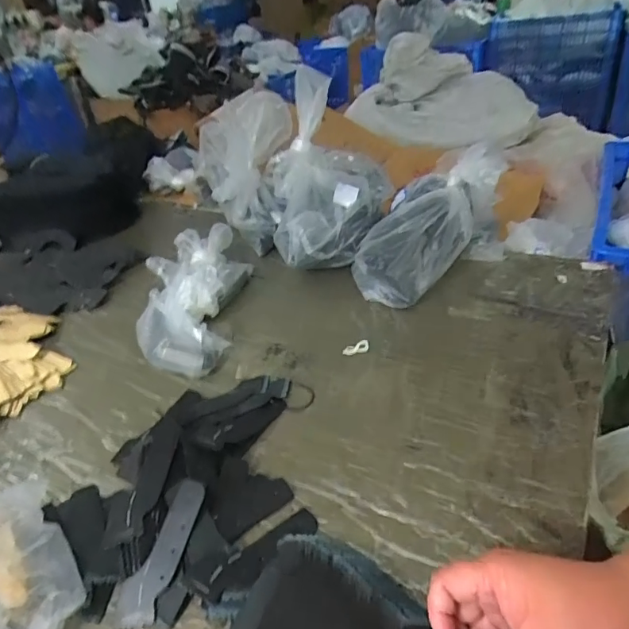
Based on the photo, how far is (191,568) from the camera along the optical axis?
0.403 metres

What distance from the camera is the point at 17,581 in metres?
0.385

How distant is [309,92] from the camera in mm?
707

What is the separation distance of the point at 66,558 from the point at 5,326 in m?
0.474

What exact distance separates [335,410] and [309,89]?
0.463 meters

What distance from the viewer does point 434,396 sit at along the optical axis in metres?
0.544

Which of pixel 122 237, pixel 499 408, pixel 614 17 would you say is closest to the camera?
pixel 499 408

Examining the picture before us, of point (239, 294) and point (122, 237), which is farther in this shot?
point (122, 237)

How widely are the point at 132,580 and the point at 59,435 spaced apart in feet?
0.772

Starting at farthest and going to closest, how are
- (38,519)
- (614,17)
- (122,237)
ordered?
1. (614,17)
2. (122,237)
3. (38,519)

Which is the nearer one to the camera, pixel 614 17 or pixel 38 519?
pixel 38 519

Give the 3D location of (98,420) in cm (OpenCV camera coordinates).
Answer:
(-26.1, 12.8, 58.2)

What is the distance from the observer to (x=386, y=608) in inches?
13.63

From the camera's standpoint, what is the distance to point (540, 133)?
1.324m

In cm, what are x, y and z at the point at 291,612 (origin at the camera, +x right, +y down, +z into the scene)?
(-1.7, 22.1, 35.6)

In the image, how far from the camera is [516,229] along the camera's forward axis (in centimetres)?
75.2

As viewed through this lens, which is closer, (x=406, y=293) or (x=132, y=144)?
(x=406, y=293)

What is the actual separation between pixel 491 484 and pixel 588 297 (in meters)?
0.333

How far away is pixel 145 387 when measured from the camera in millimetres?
622

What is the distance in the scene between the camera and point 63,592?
375 millimetres

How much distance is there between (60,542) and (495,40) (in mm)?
2852

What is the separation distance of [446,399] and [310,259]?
12.21 inches

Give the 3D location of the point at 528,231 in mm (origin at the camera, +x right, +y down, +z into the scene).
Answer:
(333, -129, 748)
